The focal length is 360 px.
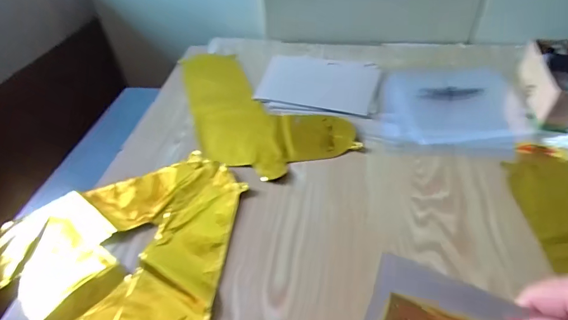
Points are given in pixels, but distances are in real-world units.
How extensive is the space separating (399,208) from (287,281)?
0.588 feet

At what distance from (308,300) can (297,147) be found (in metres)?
0.255

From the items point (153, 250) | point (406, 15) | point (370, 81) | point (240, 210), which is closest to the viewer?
point (153, 250)

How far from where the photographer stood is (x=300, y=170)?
545mm

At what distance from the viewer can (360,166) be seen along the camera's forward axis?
0.539 metres

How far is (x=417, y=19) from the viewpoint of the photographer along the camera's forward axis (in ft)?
2.632

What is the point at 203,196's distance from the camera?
52.1 centimetres

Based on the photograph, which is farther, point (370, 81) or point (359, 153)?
point (370, 81)

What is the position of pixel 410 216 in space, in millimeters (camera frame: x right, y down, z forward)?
(166, 74, 476)

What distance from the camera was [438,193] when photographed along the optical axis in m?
0.500

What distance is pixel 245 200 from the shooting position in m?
0.509

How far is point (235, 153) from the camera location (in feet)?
1.914

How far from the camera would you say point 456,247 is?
0.436 metres

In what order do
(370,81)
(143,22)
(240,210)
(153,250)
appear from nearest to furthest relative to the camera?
(153,250) < (240,210) < (370,81) < (143,22)

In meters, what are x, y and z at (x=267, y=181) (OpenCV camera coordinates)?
(-0.024, 0.032, 0.532)

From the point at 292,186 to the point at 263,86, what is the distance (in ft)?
0.885

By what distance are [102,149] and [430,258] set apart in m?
0.612

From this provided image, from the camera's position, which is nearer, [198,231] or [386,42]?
[198,231]

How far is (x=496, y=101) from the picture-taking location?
2.159 feet

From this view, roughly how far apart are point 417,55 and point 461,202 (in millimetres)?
409

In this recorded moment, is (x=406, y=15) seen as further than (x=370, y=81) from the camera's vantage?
Yes

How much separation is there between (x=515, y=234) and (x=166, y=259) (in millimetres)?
424

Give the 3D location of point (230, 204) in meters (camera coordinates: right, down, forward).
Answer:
(-0.075, 0.062, 0.505)
